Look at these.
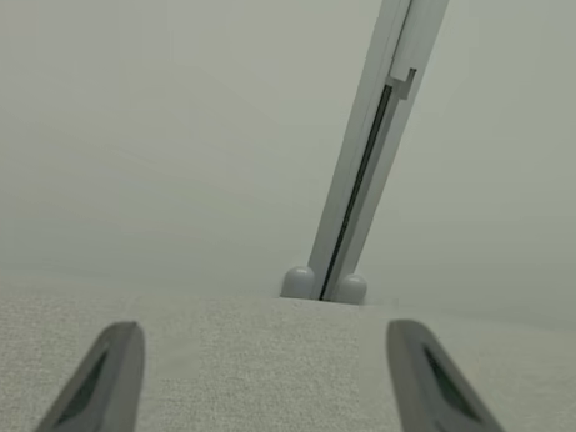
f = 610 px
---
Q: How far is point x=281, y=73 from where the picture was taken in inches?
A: 27.6
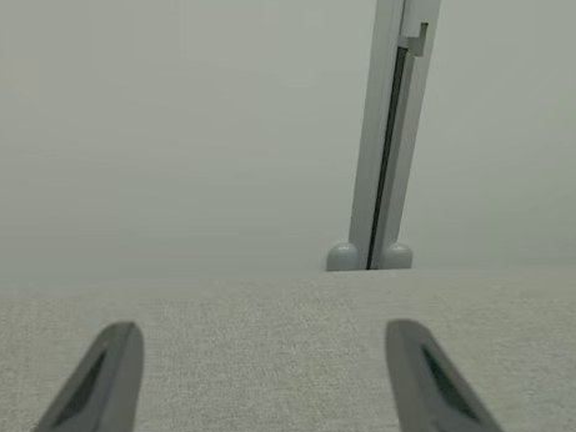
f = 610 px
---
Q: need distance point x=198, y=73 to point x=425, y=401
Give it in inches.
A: 25.2
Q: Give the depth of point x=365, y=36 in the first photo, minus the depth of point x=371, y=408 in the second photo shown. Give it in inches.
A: 16.1
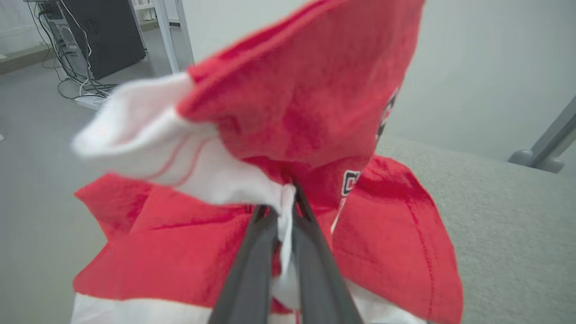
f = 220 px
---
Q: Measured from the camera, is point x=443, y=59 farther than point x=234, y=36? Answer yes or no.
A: no
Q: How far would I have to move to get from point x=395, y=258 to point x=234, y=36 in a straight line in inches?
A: 26.7
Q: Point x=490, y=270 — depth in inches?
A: 6.5
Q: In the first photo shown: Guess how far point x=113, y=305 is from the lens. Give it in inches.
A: 15.3
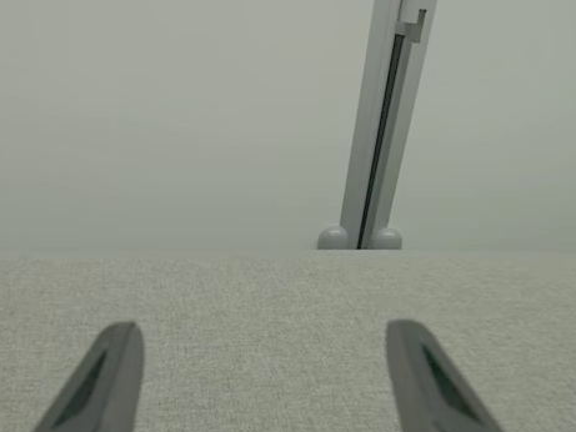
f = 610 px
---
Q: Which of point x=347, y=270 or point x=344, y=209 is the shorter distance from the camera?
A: point x=347, y=270
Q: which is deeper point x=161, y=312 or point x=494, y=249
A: point x=494, y=249
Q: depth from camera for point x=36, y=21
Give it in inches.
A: 25.7
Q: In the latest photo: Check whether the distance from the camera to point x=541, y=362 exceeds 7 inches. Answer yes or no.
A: yes
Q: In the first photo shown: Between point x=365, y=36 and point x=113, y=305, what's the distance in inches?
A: 17.6
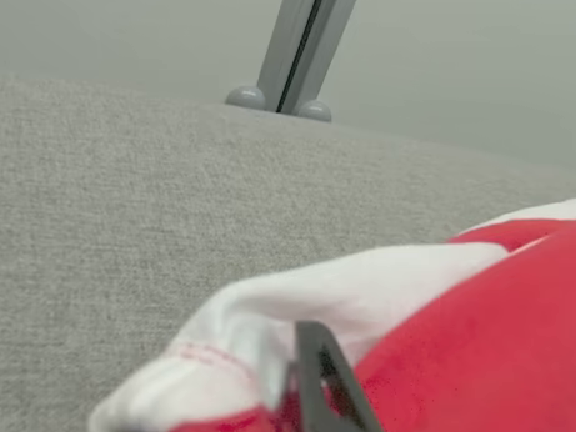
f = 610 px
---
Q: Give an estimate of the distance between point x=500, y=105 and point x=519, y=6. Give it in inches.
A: 4.2
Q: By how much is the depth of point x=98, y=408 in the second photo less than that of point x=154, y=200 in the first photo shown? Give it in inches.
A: 25.6
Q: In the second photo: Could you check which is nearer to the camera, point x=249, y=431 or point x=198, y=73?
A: point x=249, y=431
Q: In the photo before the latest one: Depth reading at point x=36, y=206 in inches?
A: 28.6
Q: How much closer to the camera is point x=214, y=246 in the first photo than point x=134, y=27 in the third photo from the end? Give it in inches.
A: 19.7
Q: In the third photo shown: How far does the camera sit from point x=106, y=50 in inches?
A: 48.6
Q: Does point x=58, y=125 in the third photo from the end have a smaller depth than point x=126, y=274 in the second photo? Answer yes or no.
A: no
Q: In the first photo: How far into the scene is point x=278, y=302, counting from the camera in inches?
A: 17.5
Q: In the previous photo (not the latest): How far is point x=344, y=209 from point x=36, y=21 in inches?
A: 16.1
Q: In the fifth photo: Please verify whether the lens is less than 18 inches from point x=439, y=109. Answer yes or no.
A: no
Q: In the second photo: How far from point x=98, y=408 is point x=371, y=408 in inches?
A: 9.1
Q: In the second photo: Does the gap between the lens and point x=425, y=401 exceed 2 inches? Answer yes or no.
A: yes
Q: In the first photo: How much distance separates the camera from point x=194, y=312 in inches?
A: 15.8
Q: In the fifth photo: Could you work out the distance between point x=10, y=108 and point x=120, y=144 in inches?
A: 1.5
